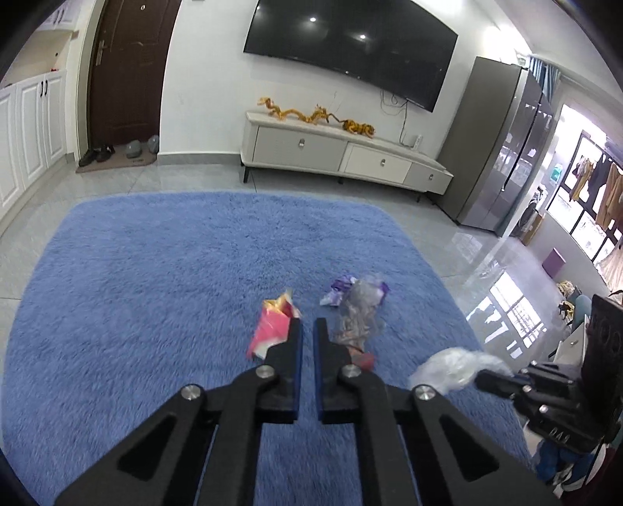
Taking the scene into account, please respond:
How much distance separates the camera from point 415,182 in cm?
178.7

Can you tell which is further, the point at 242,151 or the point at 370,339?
the point at 242,151

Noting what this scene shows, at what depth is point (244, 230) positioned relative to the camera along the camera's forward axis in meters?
0.30

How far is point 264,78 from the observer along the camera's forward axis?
1.18 meters

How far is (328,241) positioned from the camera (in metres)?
0.33

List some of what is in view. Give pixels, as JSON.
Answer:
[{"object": "door", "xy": [125, 70]}]

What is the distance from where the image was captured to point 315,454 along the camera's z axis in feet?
0.44

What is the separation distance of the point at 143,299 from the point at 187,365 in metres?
0.08

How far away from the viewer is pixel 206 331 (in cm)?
18.9

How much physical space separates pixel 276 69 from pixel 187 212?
4.748 ft

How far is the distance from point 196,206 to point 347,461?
0.35m

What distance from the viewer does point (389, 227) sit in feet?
1.33

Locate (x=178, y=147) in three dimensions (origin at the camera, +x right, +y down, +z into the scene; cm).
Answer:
(-90.6, -80.2, 134.4)

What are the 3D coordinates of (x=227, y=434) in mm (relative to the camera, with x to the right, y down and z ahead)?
(-22, 47, 50)

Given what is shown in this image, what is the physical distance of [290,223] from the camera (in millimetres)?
335

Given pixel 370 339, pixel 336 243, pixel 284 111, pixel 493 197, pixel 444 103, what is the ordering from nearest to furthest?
pixel 370 339 → pixel 336 243 → pixel 284 111 → pixel 444 103 → pixel 493 197

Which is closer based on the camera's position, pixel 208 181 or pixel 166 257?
pixel 166 257

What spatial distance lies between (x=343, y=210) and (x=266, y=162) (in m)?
1.12
